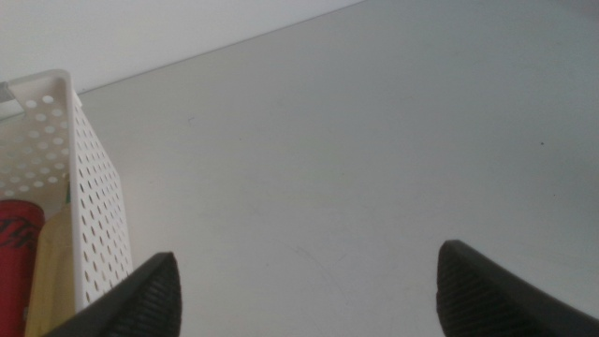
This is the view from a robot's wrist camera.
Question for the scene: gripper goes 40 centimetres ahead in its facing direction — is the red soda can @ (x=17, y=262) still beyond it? No.
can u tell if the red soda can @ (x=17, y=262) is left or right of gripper Left.
